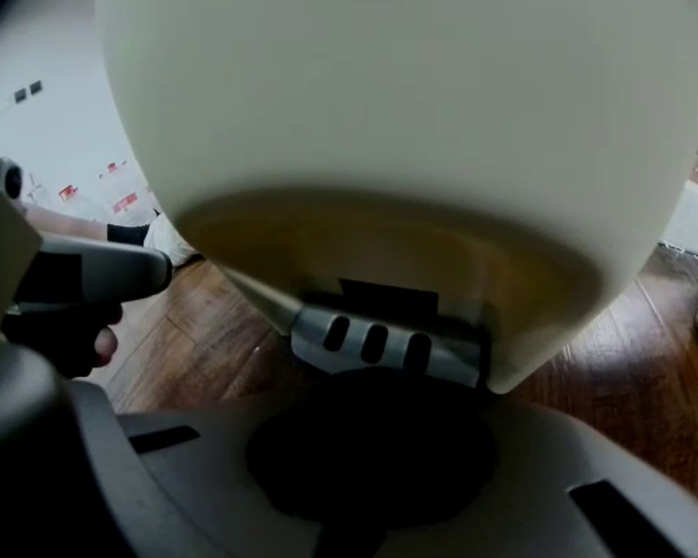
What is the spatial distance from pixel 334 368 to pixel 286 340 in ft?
0.159

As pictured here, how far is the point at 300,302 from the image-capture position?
13.2 cm

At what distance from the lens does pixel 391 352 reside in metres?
0.111

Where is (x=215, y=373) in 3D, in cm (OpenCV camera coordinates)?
(-10.2, 7.1, 13.5)

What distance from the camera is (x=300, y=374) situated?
12.7 cm

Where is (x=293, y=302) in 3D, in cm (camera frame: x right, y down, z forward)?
(-3.6, 1.5, 13.1)

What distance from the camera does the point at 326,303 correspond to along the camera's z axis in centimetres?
12.8

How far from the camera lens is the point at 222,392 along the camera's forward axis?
12.2 centimetres

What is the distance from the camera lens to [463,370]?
0.098 m

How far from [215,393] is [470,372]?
16.7 centimetres

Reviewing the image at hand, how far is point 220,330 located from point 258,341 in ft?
0.163

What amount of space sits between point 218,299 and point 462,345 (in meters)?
0.233

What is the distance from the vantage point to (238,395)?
118 mm

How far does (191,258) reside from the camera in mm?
316

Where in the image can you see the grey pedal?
[388, 341]
